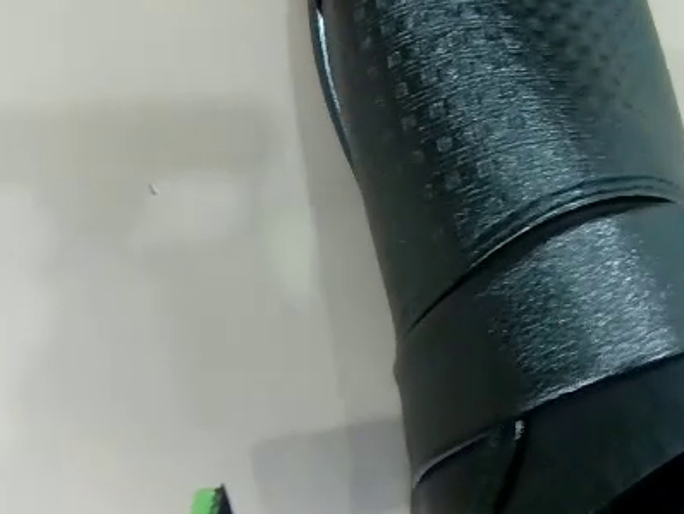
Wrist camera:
I need to know which of the shoe seen at 533,201 and point 103,384 is farther from the camera.
[a] point 103,384
[b] the shoe seen at 533,201
Answer: [a]
Estimate the distance from the camera to point 468,251.
[a] 10.0cm
[b] 5.1cm
[c] 7.1cm
[d] 13.9cm
Answer: [a]
Quick one: depth of point 222,138?
[a] 26.6cm
[b] 15.1cm
[c] 46.8cm
[d] 82.5cm
Answer: [b]
Is point 217,363 less than 20cm away from where the picture was taken?
[a] Yes
[b] No
Answer: [a]
distance camera point 196,28
[a] 26.4cm
[b] 7.8cm
[c] 14.4cm
[d] 48.5cm
Answer: [c]
